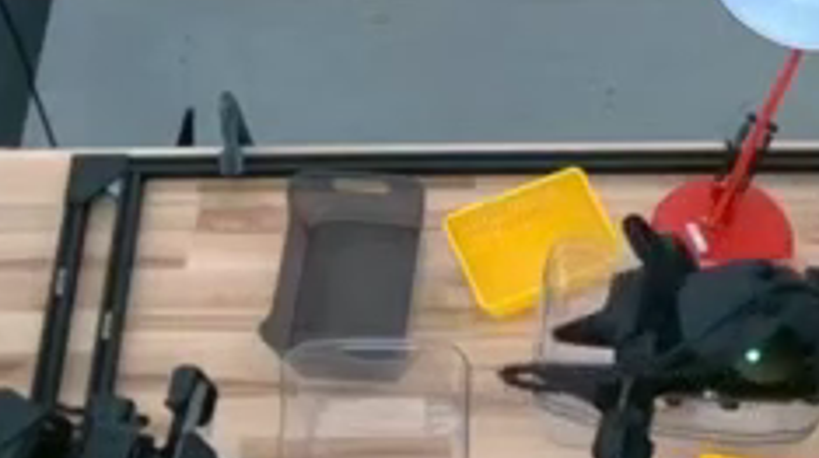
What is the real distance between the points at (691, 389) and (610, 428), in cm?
6.3
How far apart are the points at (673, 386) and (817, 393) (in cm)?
9.5
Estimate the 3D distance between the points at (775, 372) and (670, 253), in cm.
14.6
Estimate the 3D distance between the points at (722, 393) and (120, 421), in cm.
42.0
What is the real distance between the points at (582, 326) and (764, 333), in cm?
20.0
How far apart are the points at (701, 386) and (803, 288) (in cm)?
12.7
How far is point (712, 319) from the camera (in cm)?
65.3
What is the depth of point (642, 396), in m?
0.758
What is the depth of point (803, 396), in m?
0.711
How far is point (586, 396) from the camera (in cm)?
79.7
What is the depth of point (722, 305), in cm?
65.3
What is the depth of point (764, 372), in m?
0.674
